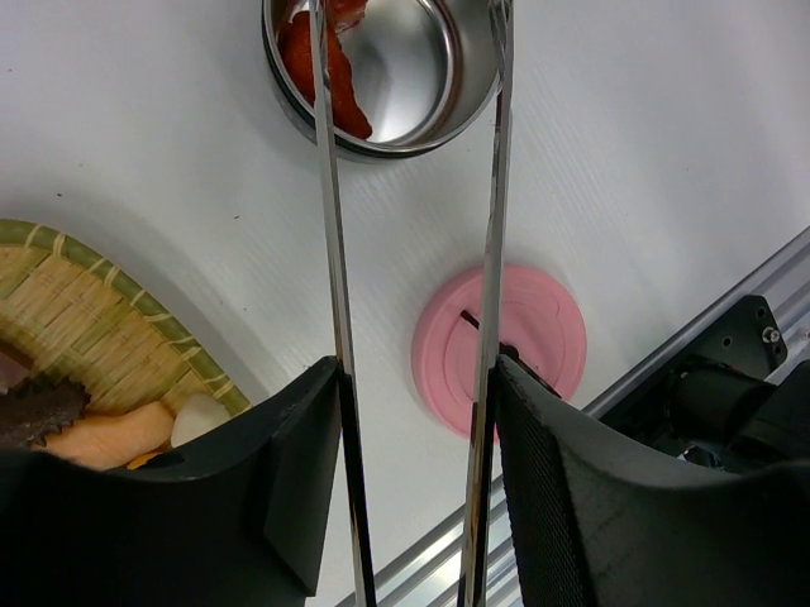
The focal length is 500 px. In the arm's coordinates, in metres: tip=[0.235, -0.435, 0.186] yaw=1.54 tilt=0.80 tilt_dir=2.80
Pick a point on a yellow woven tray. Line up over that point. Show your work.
Yellow woven tray: pixel (74, 312)
Where the gripper would land: (336, 305)
Error right in the picture ≈ -0.138 m
Error up in the picture ≈ 0.003 m
Picture right, in the arm's axes = (cos(yaw), sin(yaw)) = (cos(1.54), sin(1.54)) = (0.031, 1.000)
Picture up, in the arm's axes = (-sin(yaw), cos(yaw)) = (-1.000, 0.031)
Move = error right × picture right + error up × picture up = -0.138 × (0.031, 1.000) + 0.003 × (-1.000, 0.031) = (-0.007, -0.138) m
New position = tip + move = (0.235, -0.435) + (-0.007, -0.138) = (0.228, -0.573) m
Distance to move = √((-0.007)² + (-0.138)²) = 0.138 m
Lined up to begin with (within 0.02 m)? 0.138 ≥ 0.02, so no
